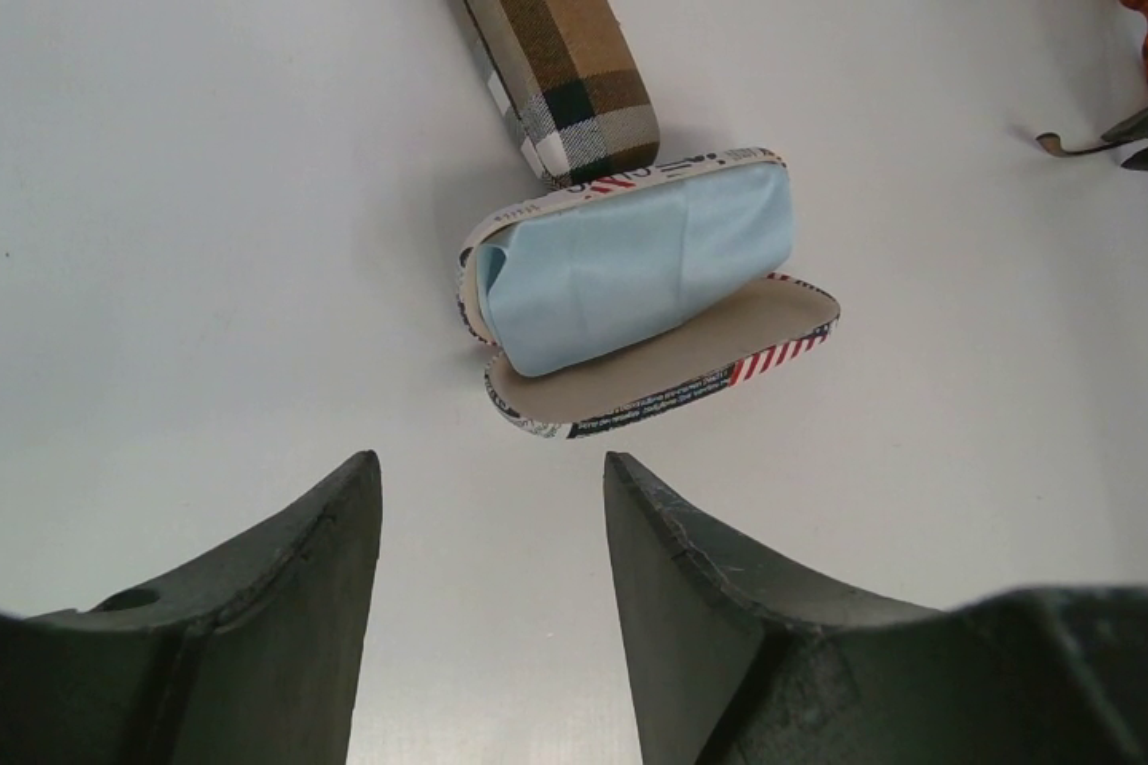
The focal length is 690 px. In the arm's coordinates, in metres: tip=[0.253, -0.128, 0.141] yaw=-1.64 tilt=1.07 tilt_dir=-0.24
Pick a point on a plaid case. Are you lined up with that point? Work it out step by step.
Plaid case: at (549, 47)
Going straight down, the gripper lands at: (396, 484)
Error right in the picture ≈ 0.053 m
Error up in the picture ≈ 0.176 m
Picture right, in the arm's axes = (cos(yaw), sin(yaw)) = (cos(-1.64), sin(-1.64)) = (-0.069, -0.998)
Picture up, in the arm's axes = (-sin(yaw), cos(yaw)) = (0.998, -0.069)
Move = error right × picture right + error up × picture up = 0.053 × (-0.069, -0.998) + 0.176 × (0.998, -0.069) = (0.172, -0.065) m
New position = tip + move = (0.253, -0.128) + (0.172, -0.065) = (0.425, -0.193) m
Distance to move = √(0.172² + (-0.065)²) = 0.184 m
Lined up (within 0.02 m)? 0.184 ≥ 0.02, so no
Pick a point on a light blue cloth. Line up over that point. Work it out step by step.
Light blue cloth: at (601, 271)
Going straight down, the gripper lands at: (396, 484)
Error right in the picture ≈ 0.079 m
Error up in the picture ≈ 0.087 m
Picture right, in the arm's axes = (cos(yaw), sin(yaw)) = (cos(-1.64), sin(-1.64)) = (-0.069, -0.998)
Picture up, in the arm's axes = (-sin(yaw), cos(yaw)) = (0.998, -0.069)
Move = error right × picture right + error up × picture up = 0.079 × (-0.069, -0.998) + 0.087 × (0.998, -0.069) = (0.081, -0.085) m
New position = tip + move = (0.253, -0.128) + (0.081, -0.085) = (0.334, -0.213) m
Distance to move = √(0.081² + (-0.085)²) = 0.117 m
Lined up before the move (within 0.02 m)? 0.117 ≥ 0.02, so no
